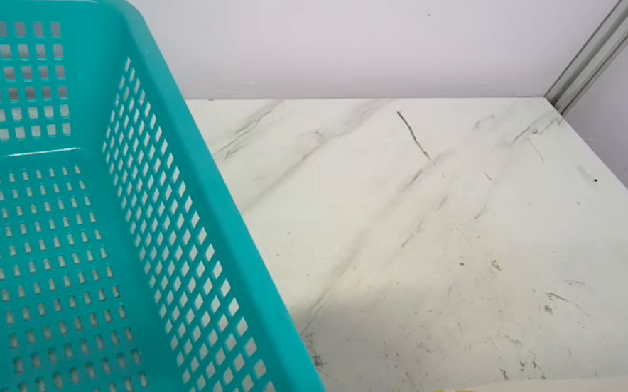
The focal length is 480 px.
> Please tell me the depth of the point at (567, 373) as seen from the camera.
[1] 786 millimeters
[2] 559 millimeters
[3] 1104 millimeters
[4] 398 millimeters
4
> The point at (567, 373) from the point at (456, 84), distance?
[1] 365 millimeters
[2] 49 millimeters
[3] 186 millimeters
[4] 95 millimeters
1
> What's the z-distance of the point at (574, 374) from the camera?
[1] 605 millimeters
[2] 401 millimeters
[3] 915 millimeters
2
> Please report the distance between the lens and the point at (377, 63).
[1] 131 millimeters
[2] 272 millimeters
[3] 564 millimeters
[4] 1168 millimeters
3
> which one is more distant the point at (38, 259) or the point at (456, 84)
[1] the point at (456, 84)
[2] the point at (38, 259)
1
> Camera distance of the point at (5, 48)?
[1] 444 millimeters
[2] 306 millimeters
2
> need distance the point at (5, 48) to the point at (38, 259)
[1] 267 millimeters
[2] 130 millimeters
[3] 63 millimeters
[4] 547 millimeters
2
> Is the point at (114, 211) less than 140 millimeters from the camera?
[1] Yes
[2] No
2
